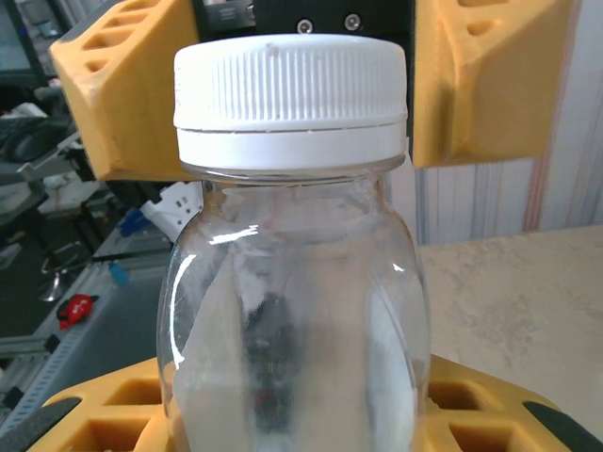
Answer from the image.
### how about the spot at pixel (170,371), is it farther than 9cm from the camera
no

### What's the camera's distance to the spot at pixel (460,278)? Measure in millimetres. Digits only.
666

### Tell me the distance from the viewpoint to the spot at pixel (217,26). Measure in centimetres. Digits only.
13.7

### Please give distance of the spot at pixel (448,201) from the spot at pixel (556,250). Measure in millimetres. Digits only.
209

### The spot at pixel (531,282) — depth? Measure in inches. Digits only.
24.7

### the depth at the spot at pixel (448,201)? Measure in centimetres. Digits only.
76.8

